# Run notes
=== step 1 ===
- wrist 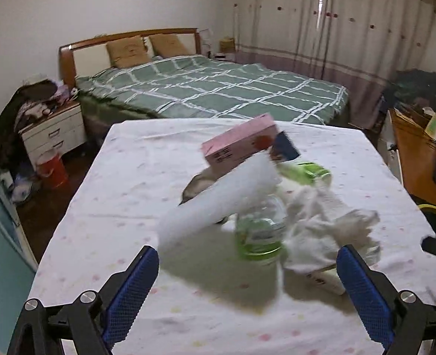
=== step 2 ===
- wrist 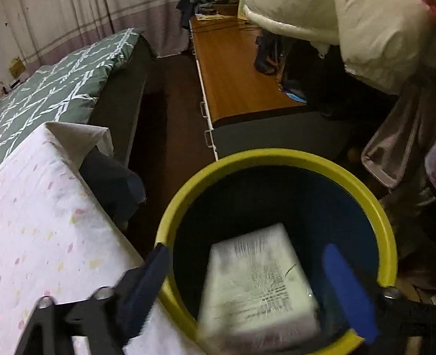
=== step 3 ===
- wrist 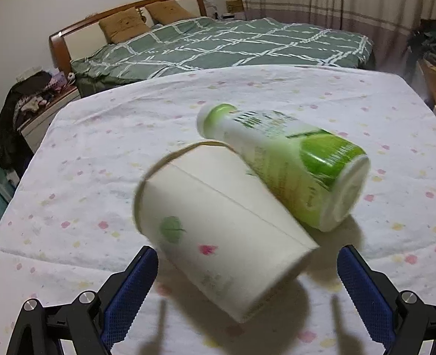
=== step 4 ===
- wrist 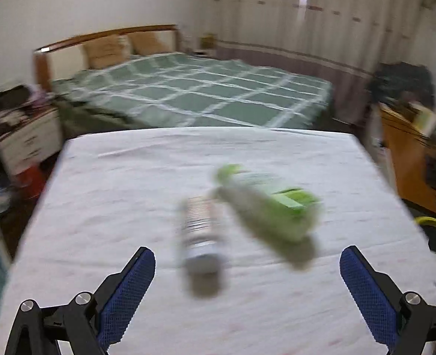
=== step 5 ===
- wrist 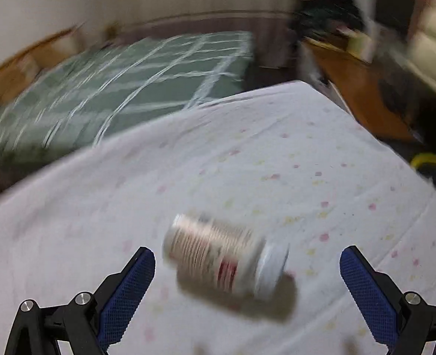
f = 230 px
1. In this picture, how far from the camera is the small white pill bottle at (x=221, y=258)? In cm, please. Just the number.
12.9
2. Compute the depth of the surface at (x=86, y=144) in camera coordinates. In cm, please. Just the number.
73.1
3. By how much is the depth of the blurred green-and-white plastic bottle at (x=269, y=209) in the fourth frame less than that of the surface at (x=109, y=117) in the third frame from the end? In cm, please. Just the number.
4.5
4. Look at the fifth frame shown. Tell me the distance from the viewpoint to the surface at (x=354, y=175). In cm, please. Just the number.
23.1
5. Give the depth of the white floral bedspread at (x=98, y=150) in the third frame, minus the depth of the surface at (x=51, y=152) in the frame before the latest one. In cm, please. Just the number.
-131.2
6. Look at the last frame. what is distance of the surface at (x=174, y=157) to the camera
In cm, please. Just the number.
26.9
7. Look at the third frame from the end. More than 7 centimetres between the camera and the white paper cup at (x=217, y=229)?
yes
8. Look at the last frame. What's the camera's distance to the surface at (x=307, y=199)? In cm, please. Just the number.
21.4
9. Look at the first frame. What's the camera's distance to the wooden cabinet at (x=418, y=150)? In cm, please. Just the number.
95.6
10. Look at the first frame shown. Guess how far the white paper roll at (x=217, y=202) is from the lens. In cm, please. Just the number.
23.1
